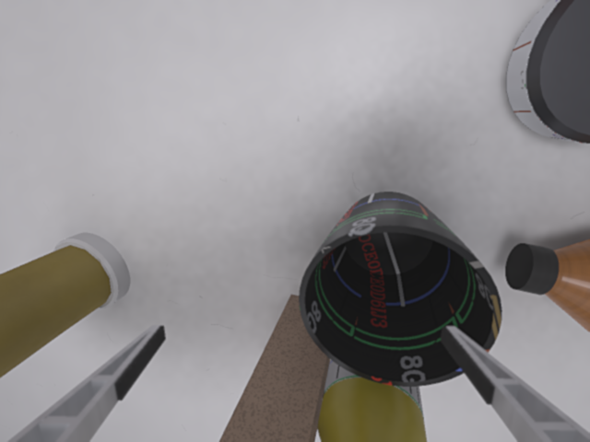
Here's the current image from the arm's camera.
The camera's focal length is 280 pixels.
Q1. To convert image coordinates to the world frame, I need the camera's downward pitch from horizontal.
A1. about 64 deg

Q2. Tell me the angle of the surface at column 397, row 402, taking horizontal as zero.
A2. about 90 deg

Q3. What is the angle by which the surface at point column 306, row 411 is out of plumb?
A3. about 0 deg

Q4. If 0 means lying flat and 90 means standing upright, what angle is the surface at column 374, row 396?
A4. about 90 deg

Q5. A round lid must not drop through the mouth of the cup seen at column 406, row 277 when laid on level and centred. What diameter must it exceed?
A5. about 8.7 centimeters

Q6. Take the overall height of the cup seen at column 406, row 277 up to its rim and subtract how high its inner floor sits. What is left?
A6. about 9.6 centimeters

